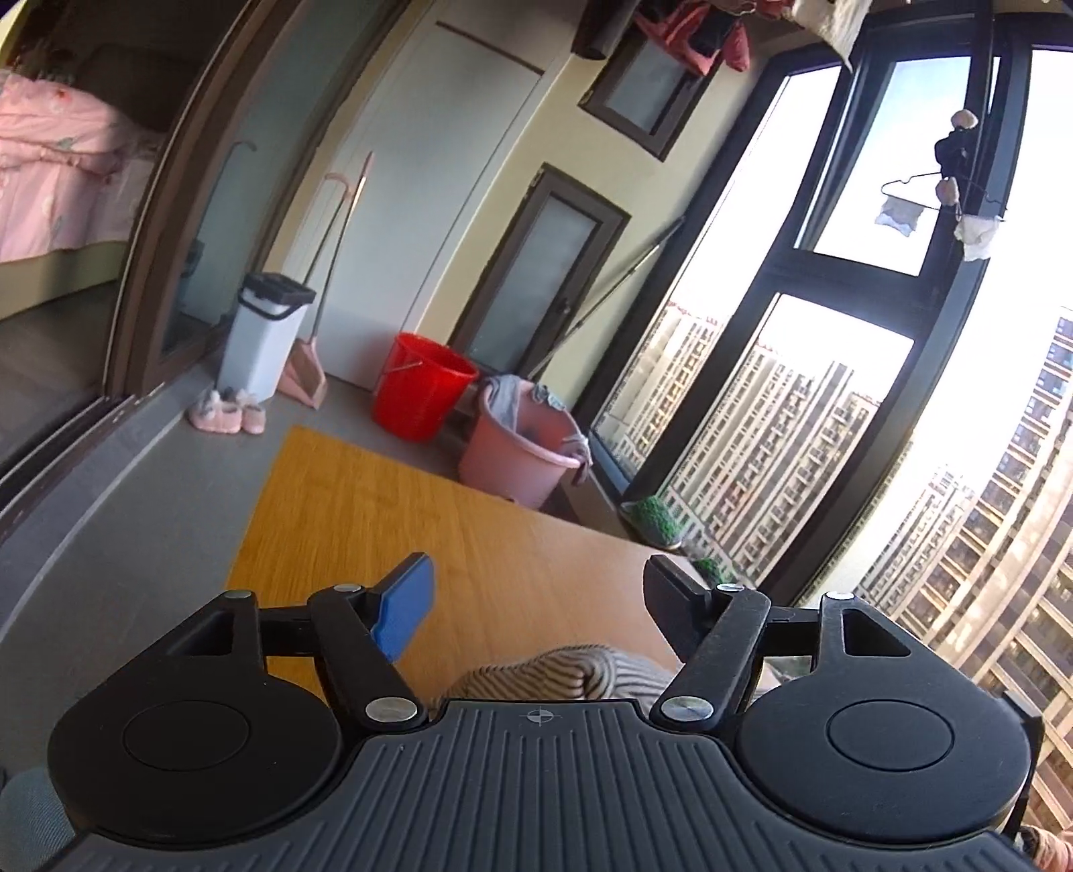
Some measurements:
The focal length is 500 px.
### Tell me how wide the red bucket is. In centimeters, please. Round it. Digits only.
29

